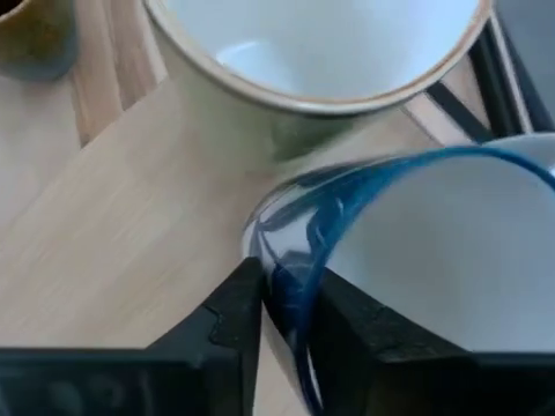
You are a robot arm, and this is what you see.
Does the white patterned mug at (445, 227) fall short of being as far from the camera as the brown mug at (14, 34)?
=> yes
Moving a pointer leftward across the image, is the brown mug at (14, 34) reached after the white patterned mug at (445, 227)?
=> yes
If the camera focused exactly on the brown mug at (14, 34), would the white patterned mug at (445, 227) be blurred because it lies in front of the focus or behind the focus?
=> in front of the focus
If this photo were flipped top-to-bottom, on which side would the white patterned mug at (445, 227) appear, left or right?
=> right
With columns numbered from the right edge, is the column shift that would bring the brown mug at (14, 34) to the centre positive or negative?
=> negative
